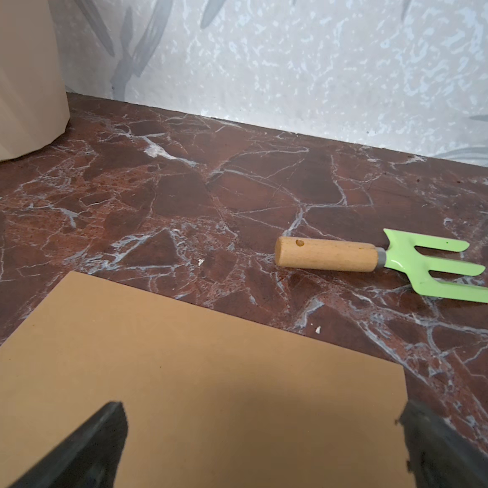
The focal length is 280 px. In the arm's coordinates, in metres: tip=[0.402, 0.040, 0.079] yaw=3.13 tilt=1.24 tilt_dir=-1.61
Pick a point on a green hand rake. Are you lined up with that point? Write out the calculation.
Green hand rake: at (300, 252)
Where the gripper would land, going straight down: (250, 461)
Gap right in the picture ≈ 0.032 m
Gap up in the picture ≈ 0.121 m
Picture right, in the arm's axes = (cos(yaw), sin(yaw)) = (cos(3.13), sin(3.13)) = (-1.000, 0.012)
Picture up, in the arm's axes = (-sin(yaw), cos(yaw)) = (-0.012, -1.000)
Move = gap right × picture right + gap up × picture up = 0.032 × (-1.000, 0.012) + 0.121 × (-0.012, -1.000) = (-0.033, -0.121) m
Goal = tip + move = (0.402, 0.040) + (-0.033, -0.121) = (0.369, -0.081) m
Length of the move = √((-0.033)² + (-0.121)²) = 0.125 m
Lined up (within 0.02 m)? 0.125 ≥ 0.02, so no
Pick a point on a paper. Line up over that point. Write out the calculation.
Paper: at (263, 412)
Where the gripper would land, going straight down: (250, 461)
Gap right in the picture ≈ 0.007 m
Gap up in the picture ≈ 0.022 m
Picture right, in the arm's axes = (cos(yaw), sin(yaw)) = (cos(3.13), sin(3.13)) = (-1.000, 0.012)
Picture up, in the arm's axes = (-sin(yaw), cos(yaw)) = (-0.012, -1.000)
Move = gap right × picture right + gap up × picture up = 0.007 × (-1.000, 0.012) + 0.022 × (-0.012, -1.000) = (-0.007, -0.022) m
Goal = tip + move = (0.402, 0.040) + (-0.007, -0.022) = (0.395, 0.018) m
Length of the move = √((-0.007)² + (-0.022)²) = 0.023 m
Lined up to begin with (within 0.02 m)? 0.023 ≥ 0.02, so no
